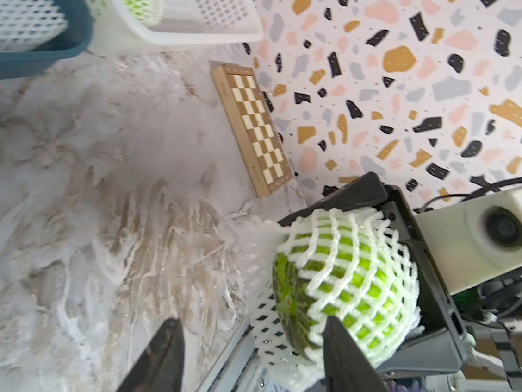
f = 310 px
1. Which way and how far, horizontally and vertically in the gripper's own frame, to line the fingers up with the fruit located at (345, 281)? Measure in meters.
right by 0.041 m, down by 0.025 m
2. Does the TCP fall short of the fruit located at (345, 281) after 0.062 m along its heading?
no
